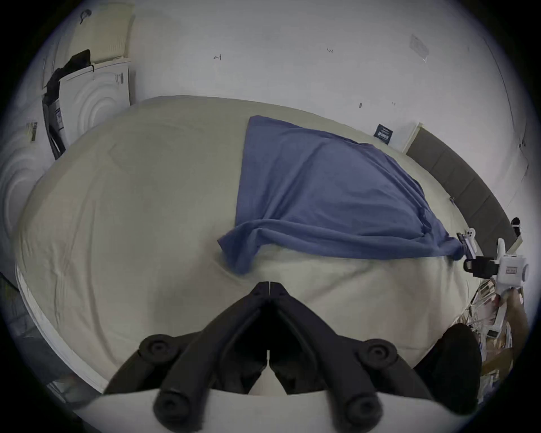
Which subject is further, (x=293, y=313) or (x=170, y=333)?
(x=170, y=333)

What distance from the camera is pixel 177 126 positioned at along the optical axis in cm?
34.4

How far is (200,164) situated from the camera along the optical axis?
0.251 meters

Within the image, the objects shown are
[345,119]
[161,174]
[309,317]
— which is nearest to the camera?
[309,317]

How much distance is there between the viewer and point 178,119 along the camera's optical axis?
0.388m

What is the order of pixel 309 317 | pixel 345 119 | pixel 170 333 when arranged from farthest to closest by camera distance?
pixel 345 119, pixel 170 333, pixel 309 317

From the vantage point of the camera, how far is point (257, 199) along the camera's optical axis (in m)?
0.223

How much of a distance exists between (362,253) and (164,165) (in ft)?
1.141

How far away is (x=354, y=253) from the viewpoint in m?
0.193

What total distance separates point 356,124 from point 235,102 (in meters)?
0.833

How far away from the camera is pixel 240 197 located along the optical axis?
0.221 meters

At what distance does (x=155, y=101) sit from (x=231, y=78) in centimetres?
46.6

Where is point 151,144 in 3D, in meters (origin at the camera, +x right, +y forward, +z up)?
(-0.265, 0.266, 0.161)

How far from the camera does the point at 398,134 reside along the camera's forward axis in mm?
926

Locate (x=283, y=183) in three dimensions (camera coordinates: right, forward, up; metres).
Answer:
(0.020, 0.252, 0.055)

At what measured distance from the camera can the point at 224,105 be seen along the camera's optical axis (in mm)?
593

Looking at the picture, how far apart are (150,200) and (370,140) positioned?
1035 mm

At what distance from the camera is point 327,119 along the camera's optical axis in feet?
2.810

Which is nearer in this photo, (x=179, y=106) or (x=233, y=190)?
(x=233, y=190)

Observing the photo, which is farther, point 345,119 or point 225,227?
point 345,119

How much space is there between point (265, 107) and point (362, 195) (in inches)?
27.26

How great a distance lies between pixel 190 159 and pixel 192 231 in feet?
0.516

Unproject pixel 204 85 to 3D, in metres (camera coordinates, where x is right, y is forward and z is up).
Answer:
(-0.407, 0.704, 0.810)
